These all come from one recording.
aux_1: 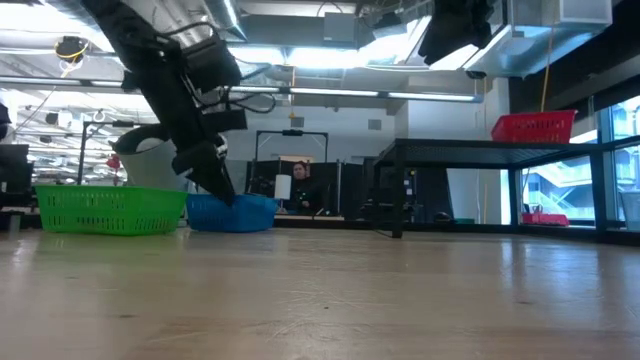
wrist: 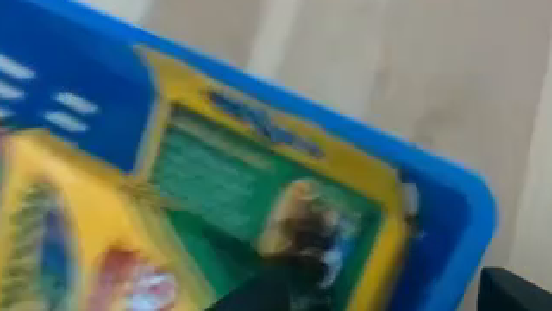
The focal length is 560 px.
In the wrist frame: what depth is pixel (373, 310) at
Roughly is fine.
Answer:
5 inches
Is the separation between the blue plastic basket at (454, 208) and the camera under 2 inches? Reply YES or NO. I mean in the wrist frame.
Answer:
NO
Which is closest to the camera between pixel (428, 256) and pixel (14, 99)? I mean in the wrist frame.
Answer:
Pixel (428, 256)
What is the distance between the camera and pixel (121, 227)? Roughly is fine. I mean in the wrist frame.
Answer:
6 inches
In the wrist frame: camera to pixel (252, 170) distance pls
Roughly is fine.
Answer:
5 inches
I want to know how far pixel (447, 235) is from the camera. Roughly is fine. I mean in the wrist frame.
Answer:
4 inches
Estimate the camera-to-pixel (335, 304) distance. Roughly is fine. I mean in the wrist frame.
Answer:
5 inches
